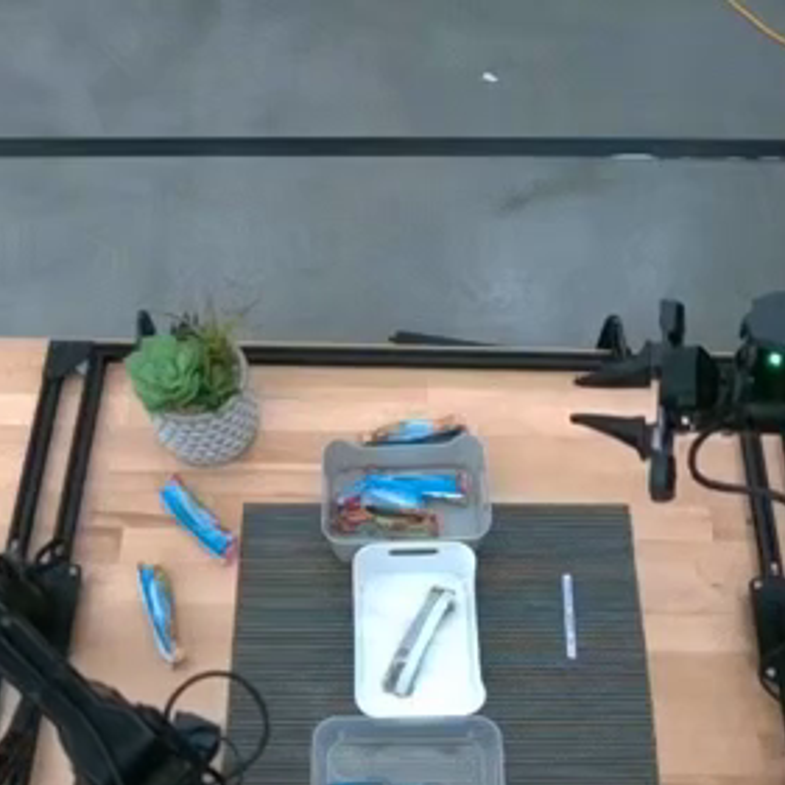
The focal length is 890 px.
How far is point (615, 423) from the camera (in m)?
0.823
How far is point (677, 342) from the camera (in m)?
0.826
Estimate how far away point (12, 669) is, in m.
0.677
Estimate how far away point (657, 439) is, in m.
0.810
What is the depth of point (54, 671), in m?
0.694
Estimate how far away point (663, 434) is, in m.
0.803
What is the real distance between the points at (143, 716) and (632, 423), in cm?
49.8
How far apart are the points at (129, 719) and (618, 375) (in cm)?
52.9
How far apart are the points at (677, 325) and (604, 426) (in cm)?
11.1
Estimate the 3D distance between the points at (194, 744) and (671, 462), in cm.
53.2
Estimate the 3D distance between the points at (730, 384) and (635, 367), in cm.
8.6
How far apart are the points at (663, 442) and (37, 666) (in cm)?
56.5
